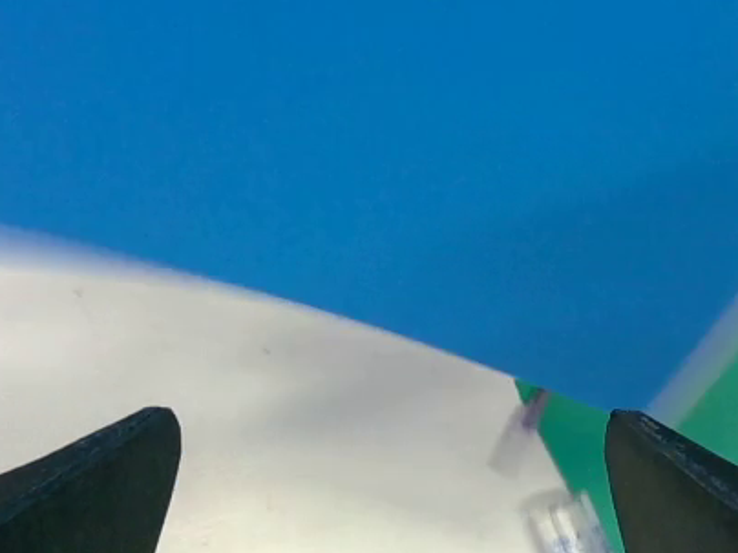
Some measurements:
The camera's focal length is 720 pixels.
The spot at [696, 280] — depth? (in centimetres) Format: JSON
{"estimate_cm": 19.2}
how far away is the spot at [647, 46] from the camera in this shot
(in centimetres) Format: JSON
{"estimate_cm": 16.0}
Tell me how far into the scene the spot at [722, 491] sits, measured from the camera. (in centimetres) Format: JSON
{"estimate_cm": 9.0}
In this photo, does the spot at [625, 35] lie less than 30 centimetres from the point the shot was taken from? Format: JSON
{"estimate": true}
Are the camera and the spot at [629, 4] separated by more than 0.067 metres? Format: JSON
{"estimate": true}
